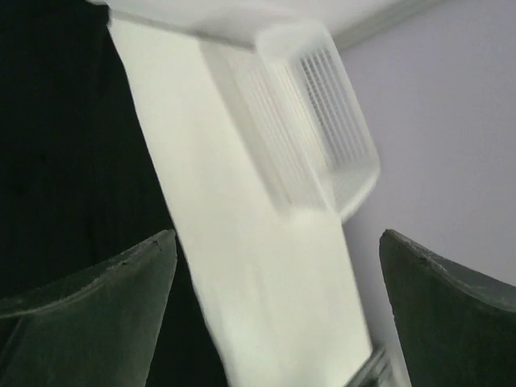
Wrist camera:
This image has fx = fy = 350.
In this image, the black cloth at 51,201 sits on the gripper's left.
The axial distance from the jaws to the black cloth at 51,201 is 15.3cm.
